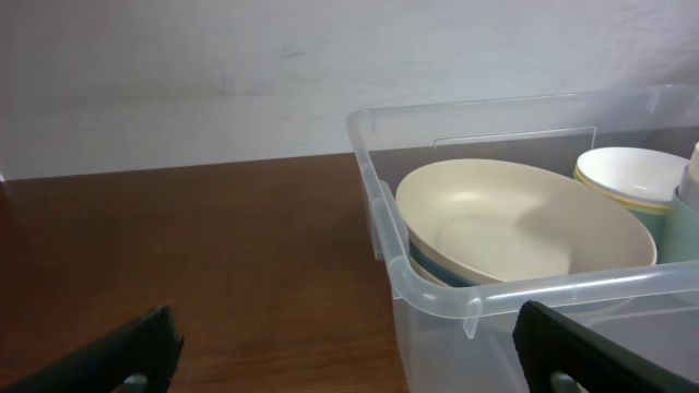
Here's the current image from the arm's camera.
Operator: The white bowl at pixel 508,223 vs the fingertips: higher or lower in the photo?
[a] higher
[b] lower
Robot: [a] higher
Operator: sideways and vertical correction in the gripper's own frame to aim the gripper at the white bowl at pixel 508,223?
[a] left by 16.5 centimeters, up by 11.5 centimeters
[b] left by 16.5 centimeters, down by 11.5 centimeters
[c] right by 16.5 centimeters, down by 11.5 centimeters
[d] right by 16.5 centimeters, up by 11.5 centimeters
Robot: [c] right by 16.5 centimeters, down by 11.5 centimeters
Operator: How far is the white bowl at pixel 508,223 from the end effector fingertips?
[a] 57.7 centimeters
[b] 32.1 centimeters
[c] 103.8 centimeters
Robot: [b] 32.1 centimeters
